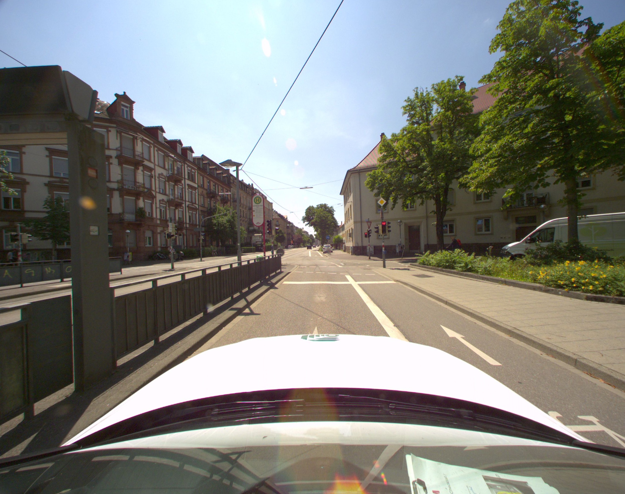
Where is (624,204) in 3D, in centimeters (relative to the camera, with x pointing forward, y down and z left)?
(1643, -287, -2159)

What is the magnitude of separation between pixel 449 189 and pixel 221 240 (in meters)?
36.5

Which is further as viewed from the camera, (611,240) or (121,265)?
(121,265)

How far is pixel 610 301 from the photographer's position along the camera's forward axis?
477cm

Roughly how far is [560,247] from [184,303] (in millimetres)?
11138

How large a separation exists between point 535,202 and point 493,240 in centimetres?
423

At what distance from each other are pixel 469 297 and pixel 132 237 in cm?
3381

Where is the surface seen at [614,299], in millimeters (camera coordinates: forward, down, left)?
(4714, 1065, -5995)

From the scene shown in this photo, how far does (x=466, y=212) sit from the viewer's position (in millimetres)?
23249

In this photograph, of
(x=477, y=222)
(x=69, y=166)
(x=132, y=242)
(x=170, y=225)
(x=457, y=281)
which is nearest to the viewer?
(x=69, y=166)

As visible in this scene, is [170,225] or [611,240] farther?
[170,225]

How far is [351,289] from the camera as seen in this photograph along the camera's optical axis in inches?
320

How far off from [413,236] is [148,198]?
3307 centimetres

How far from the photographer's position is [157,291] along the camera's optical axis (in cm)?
346

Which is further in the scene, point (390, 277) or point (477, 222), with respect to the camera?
point (477, 222)

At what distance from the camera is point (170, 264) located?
2505cm

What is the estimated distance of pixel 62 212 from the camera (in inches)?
850

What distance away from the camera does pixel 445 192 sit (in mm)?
21016

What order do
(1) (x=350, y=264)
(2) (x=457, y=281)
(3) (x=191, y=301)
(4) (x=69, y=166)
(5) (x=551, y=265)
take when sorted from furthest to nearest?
(1) (x=350, y=264)
(2) (x=457, y=281)
(5) (x=551, y=265)
(3) (x=191, y=301)
(4) (x=69, y=166)

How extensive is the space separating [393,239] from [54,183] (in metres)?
36.4

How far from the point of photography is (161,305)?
3.57m

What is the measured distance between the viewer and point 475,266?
891 centimetres

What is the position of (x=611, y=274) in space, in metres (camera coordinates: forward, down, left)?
(5.08, 0.63, -6.41)
